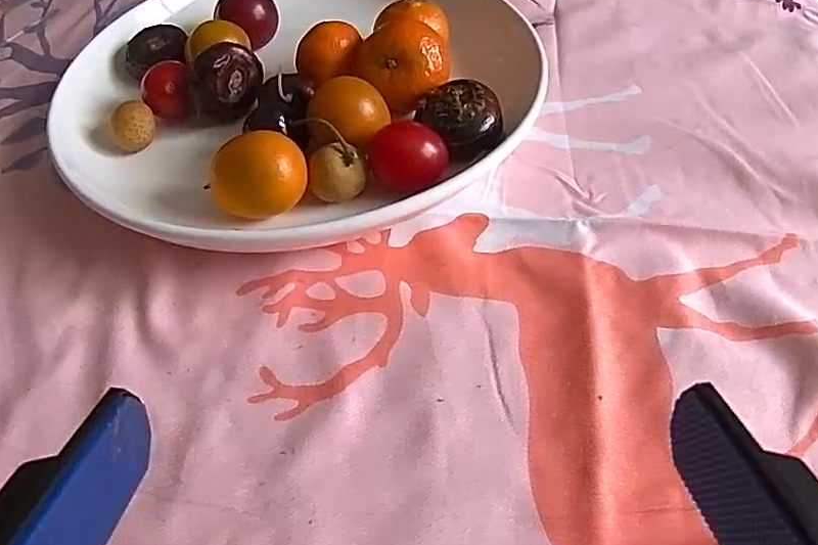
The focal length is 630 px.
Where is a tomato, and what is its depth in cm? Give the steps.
Pixel: (409, 157)
Edges: (372, 173), (441, 139)
Apparent span = sqrt((441 - 372)^2 + (173 - 139)^2) = 77 px
Actual span ≈ 3.1 cm
Distance from the camera = focal length * actual span / apparent span = 630 * 3.1 / 77 = 25.4 cm
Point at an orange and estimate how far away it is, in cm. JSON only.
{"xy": [403, 55], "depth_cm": 29.0}
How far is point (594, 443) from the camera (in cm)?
19.5
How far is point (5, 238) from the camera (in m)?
0.260
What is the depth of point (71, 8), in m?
0.438
